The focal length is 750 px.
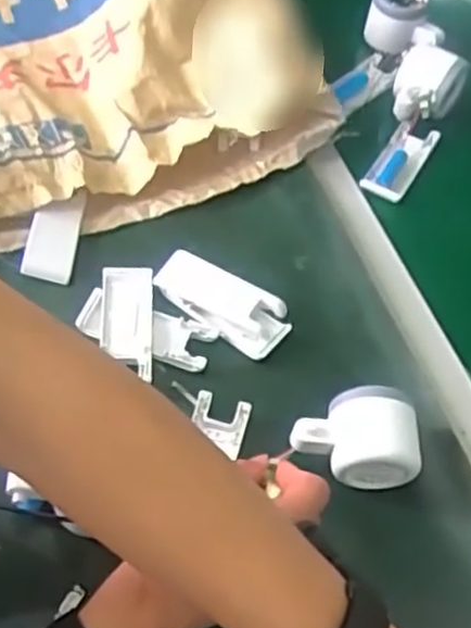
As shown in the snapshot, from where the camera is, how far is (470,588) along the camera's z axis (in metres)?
0.49

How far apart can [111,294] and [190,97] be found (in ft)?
0.74

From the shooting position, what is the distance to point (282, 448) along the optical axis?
0.53m

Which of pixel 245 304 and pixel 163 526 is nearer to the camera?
pixel 163 526

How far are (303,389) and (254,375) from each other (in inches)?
1.59

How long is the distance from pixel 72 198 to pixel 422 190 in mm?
340

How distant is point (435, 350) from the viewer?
23.71 inches

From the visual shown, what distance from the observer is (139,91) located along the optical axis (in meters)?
0.70

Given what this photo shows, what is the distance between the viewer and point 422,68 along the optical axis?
774mm

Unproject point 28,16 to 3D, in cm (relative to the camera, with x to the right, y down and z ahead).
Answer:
(-21.8, -30.9, 79.4)

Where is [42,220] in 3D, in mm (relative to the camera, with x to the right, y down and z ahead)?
(-165, -79, 637)

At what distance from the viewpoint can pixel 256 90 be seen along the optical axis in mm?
706

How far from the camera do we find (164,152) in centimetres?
68.1

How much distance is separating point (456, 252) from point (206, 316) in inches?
10.92

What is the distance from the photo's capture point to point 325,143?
0.72m

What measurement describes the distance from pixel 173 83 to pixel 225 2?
8.7 centimetres

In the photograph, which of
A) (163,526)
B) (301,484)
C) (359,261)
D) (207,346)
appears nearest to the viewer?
(163,526)

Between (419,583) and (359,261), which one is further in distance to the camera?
(359,261)

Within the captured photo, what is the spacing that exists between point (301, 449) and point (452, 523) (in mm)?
112

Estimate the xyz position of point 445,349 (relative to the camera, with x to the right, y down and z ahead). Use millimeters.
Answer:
(166, 29, 602)

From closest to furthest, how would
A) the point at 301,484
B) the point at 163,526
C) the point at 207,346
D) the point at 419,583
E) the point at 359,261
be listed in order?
the point at 163,526 → the point at 301,484 → the point at 419,583 → the point at 207,346 → the point at 359,261

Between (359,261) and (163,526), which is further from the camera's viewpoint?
(359,261)

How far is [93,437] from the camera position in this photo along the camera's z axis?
316mm
